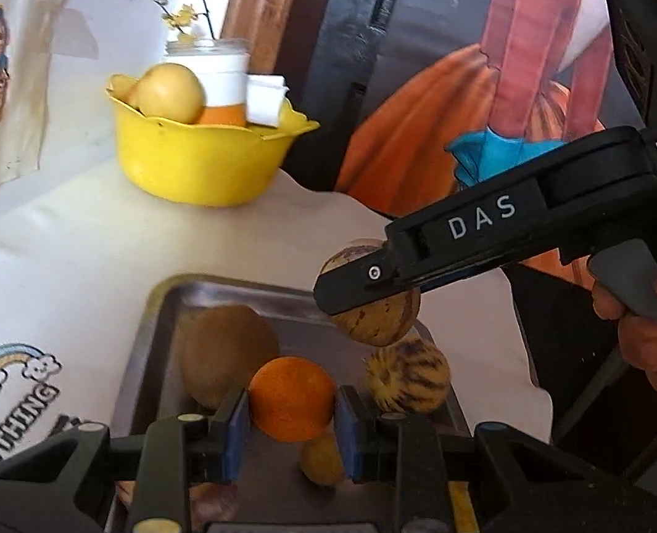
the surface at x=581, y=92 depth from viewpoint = 69.0 cm
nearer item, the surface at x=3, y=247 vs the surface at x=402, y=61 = the surface at x=3, y=247
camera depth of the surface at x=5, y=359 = 21.6 cm
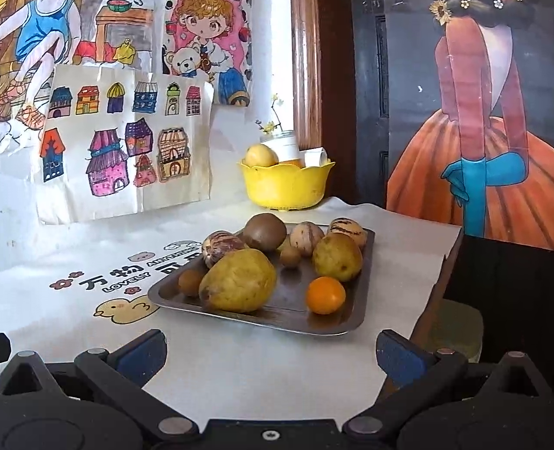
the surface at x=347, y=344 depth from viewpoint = 23.8 cm
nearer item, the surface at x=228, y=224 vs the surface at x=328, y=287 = the surface at x=328, y=287
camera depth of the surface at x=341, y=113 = 84.9 cm
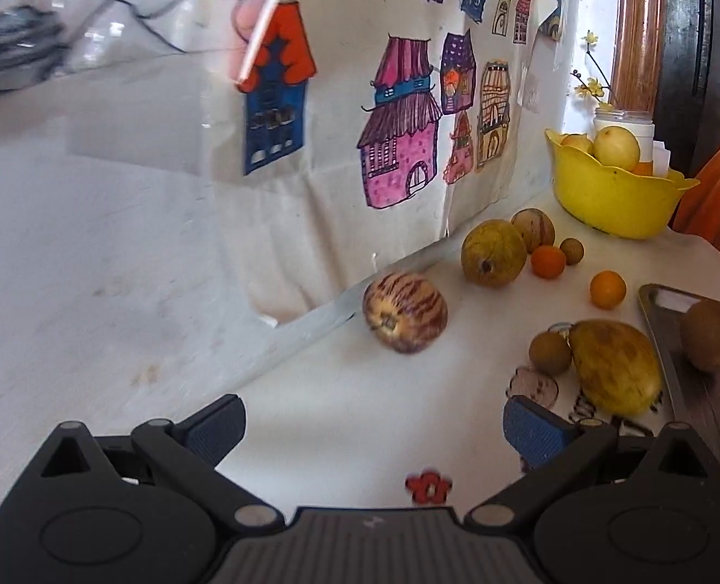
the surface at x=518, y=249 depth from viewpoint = 30.8 cm
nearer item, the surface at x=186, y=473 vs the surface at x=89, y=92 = the surface at x=186, y=473
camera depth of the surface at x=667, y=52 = 51.6 cm
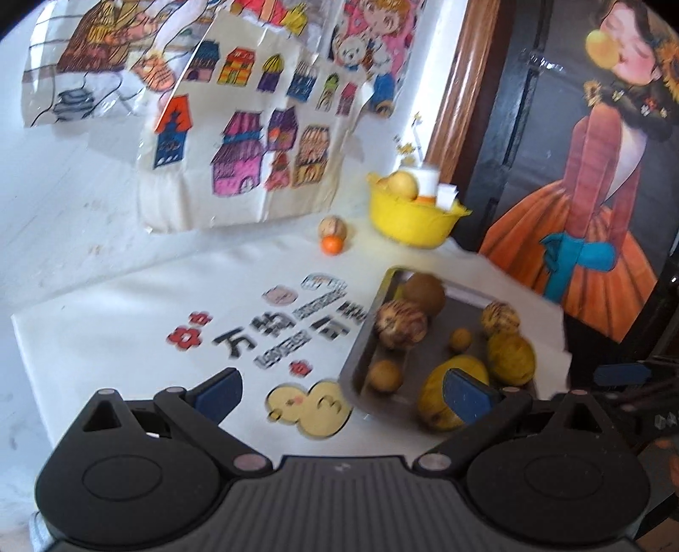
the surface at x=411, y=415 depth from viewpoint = 24.8 cm
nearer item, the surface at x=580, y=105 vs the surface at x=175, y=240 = the surface at x=175, y=240
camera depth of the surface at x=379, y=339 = 33.1 cm
